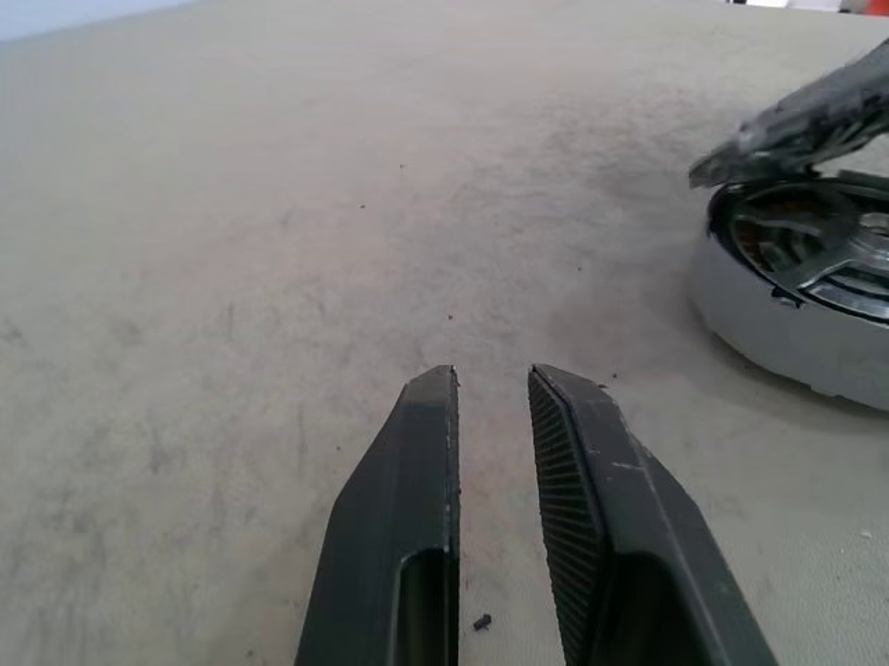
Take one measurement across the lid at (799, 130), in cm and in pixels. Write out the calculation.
Real size ≈ 2.3 cm
Edges: (782, 99), (818, 163)
Size in pixels = √((818 - 782)² + (163 - 99)²) = 73 px
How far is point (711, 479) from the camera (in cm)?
12.9
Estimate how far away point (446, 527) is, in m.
0.06
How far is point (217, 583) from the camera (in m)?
0.11
